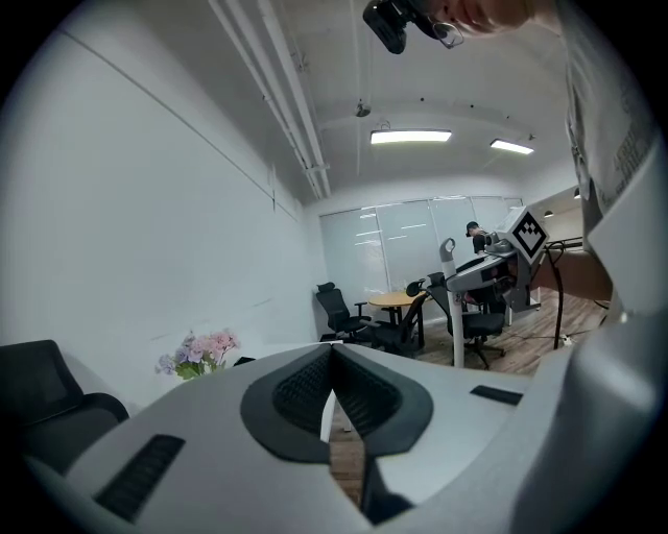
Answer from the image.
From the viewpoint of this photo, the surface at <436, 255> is 262 cm away.
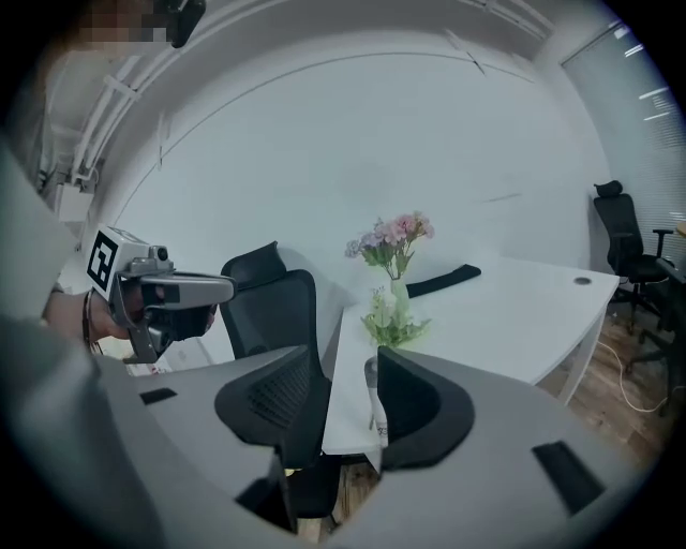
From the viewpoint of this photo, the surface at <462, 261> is 68 cm away.
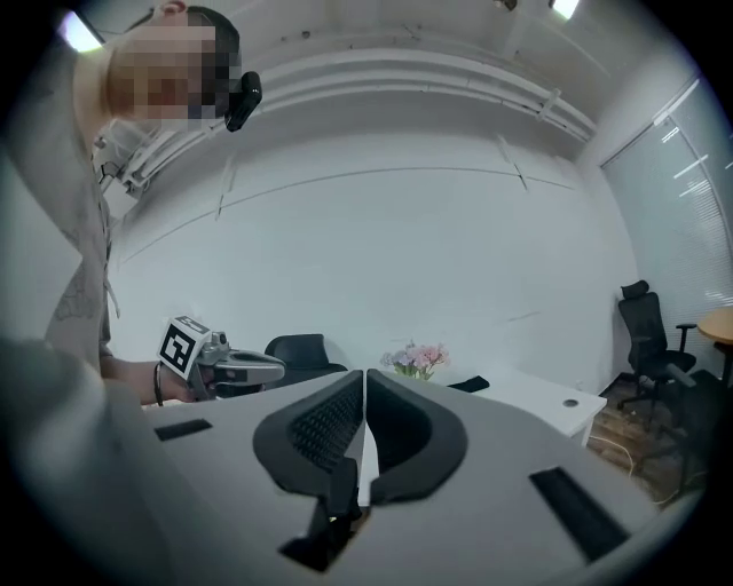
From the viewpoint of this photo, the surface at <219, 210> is 107 cm away.
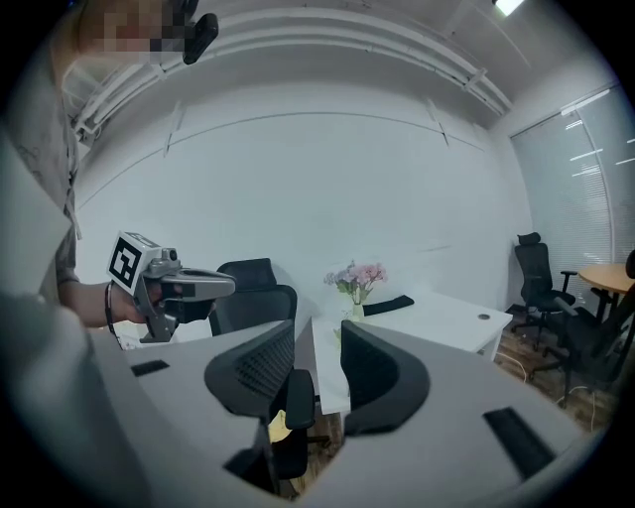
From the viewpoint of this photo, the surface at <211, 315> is 70 cm away.
